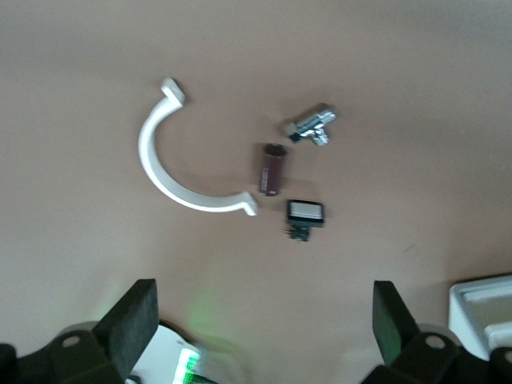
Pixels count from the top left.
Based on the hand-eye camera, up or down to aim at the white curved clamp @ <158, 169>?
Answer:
up
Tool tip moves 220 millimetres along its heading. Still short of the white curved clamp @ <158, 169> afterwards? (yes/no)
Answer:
yes
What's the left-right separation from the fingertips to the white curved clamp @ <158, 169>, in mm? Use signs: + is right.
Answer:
-153
